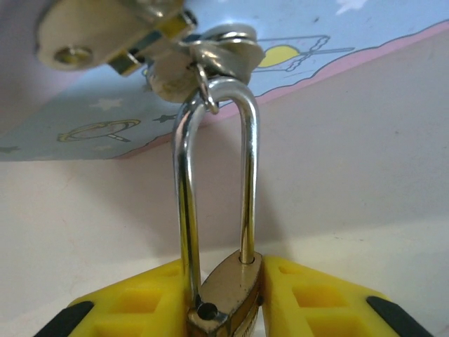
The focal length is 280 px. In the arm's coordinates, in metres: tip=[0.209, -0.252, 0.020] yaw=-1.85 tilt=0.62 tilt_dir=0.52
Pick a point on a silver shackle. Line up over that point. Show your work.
Silver shackle: pixel (247, 169)
Spot straight below the gripper: (229, 270)
Error right in the image ≈ 0.013 m
Error up in the image ≈ 0.035 m
Image right, in the arm's axes = (cos(yaw), sin(yaw)) = (cos(-1.85), sin(-1.85)) = (-0.276, -0.961)
Image up, in the arm's axes = (-sin(yaw), cos(yaw)) = (0.961, -0.276)
Move = error right * image right + error up * image up = 0.013 * (-0.276, -0.961) + 0.035 * (0.961, -0.276) = (0.030, -0.022) m
Target = tip + move = (0.209, -0.252) + (0.030, -0.022) = (0.239, -0.274) m
Distance to move = sqrt(0.030^2 + (-0.022)^2) = 0.037 m
Lined up before moving (within 0.02 m)? 0.037 >= 0.02, so no
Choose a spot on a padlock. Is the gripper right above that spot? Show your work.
Padlock: pixel (231, 288)
Spot straight below the gripper: (229, 270)
Error right in the image ≈ 0.009 m
Error up in the image ≈ 0.002 m
Image right, in the arm's axes = (cos(yaw), sin(yaw)) = (cos(-1.85), sin(-1.85)) = (-0.276, -0.961)
Image up, in the arm's axes = (-sin(yaw), cos(yaw)) = (0.961, -0.276)
Move = error right * image right + error up * image up = 0.009 * (-0.276, -0.961) + 0.002 * (0.961, -0.276) = (-0.001, -0.009) m
Target = tip + move = (0.209, -0.252) + (-0.001, -0.009) = (0.208, -0.261) m
Distance to move = sqrt((-0.001)^2 + (-0.009)^2) = 0.009 m
Lined up (within 0.02 m)? 0.009 < 0.02, so yes
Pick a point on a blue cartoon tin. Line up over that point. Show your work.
Blue cartoon tin: pixel (337, 42)
Spot straight below the gripper: (229, 270)
Error right in the image ≈ 0.036 m
Error up in the image ≈ 0.064 m
Image right, in the arm's axes = (cos(yaw), sin(yaw)) = (cos(-1.85), sin(-1.85)) = (-0.276, -0.961)
Image up, in the arm's axes = (-sin(yaw), cos(yaw)) = (0.961, -0.276)
Move = error right * image right + error up * image up = 0.036 * (-0.276, -0.961) + 0.064 * (0.961, -0.276) = (0.052, -0.052) m
Target = tip + move = (0.209, -0.252) + (0.052, -0.052) = (0.261, -0.304) m
Distance to move = sqrt(0.052^2 + (-0.052)^2) = 0.074 m
Lined up before moving (within 0.02 m)? 0.074 >= 0.02, so no
